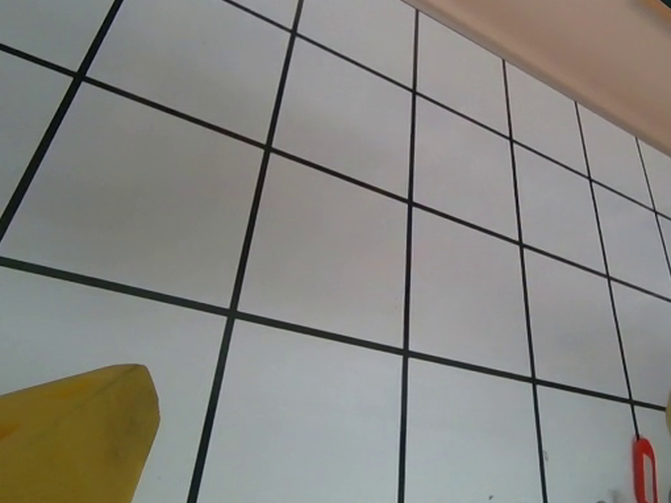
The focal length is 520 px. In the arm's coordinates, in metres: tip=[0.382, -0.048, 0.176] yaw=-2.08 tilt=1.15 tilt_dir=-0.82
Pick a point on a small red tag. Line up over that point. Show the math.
Small red tag: at (642, 468)
Going straight down, the gripper lands at: (179, 475)
Offset right in the picture ~ 0.304 m
Offset up in the picture ~ 0.022 m
Picture right, in the arm's axes = (cos(yaw), sin(yaw)) = (cos(-2.08), sin(-2.08)) = (-0.487, -0.873)
Picture up, in the arm's axes = (-sin(yaw), cos(yaw)) = (0.873, -0.487)
Move = offset right * picture right + offset up * picture up = 0.304 * (-0.487, -0.873) + 0.022 * (0.873, -0.487) = (-0.129, -0.276) m
Goal = tip + move = (0.382, -0.048) + (-0.129, -0.276) = (0.253, -0.324) m
Length of the move = sqrt((-0.129)**2 + (-0.276)**2) = 0.305 m
Already lined up (within 0.02 m)? 0.305 >= 0.02, so no
